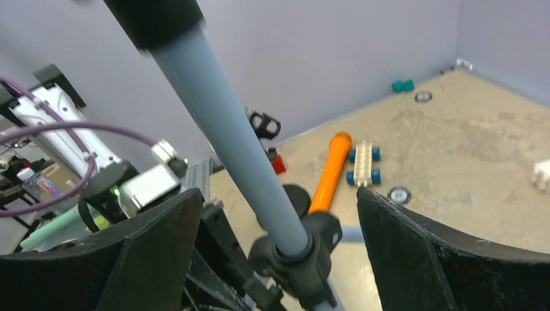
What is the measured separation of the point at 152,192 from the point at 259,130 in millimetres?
266

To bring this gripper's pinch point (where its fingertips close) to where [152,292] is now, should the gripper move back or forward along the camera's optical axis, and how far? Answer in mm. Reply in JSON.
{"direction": "back", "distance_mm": 56}

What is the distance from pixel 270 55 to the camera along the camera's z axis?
0.667 meters

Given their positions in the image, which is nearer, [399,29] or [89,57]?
[89,57]

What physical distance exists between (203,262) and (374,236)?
0.177 m

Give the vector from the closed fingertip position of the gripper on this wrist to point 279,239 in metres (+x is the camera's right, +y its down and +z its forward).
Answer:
(0.002, 0.017, 0.003)

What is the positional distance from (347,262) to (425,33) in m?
0.614

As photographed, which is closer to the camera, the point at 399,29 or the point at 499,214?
the point at 499,214

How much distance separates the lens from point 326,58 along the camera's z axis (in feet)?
2.291

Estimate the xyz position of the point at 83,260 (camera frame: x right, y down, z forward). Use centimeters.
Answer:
(-4.3, 2.2, 6.1)

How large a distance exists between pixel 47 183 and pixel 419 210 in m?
0.932

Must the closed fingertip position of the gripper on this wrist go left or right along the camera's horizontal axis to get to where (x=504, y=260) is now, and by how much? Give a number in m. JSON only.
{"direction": "right", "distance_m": 0.044}

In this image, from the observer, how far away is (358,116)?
71.4 centimetres

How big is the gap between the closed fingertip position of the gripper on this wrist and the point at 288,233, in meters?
0.015

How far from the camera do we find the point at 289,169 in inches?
25.89

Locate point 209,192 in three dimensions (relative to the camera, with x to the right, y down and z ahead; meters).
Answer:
(-0.177, 0.081, 0.702)

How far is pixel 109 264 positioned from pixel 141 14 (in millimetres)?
69

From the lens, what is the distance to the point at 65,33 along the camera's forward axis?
0.564 m

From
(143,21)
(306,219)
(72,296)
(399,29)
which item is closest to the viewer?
(72,296)

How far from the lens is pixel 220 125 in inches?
4.31

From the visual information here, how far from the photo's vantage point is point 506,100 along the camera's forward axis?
0.574 metres

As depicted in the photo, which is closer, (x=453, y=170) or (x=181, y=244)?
(x=181, y=244)

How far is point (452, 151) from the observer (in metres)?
0.525

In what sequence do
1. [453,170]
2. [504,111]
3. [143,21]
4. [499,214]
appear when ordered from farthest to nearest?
[504,111] > [453,170] > [499,214] > [143,21]

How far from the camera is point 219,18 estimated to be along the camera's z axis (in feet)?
1.978

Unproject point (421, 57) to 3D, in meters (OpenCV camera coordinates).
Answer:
(0.377, -0.274, 0.748)
